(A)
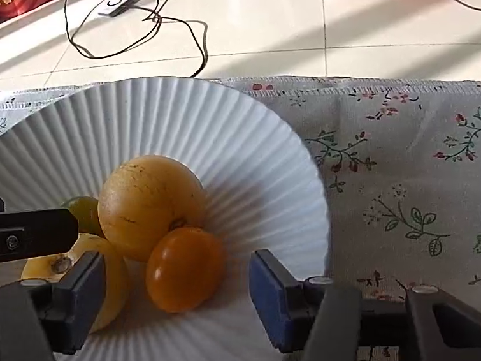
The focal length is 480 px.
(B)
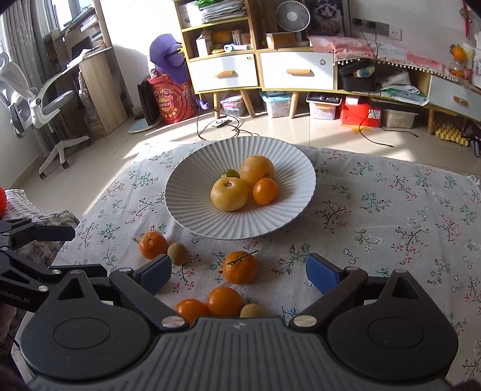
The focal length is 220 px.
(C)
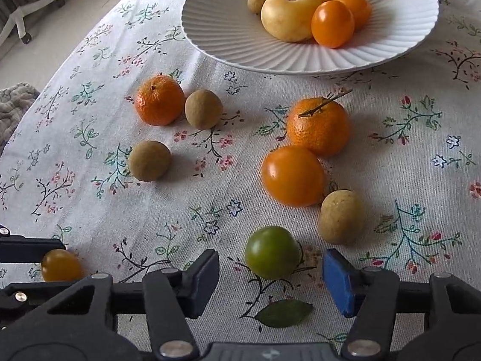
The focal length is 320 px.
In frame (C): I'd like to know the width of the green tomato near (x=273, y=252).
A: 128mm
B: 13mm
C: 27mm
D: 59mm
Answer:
C
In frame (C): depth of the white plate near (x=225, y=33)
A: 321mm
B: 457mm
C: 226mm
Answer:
C
